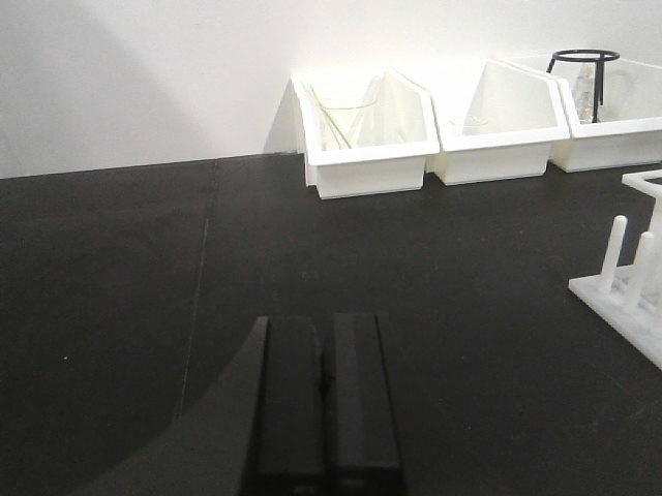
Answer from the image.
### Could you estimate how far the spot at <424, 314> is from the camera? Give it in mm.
414 millimetres

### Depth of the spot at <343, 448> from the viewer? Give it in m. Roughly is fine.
0.08 metres

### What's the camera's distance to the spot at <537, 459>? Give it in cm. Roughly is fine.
29 centimetres

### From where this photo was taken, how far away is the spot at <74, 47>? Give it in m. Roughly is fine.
0.71 metres

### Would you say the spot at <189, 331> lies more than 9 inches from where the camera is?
yes

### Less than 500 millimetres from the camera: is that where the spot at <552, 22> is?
no

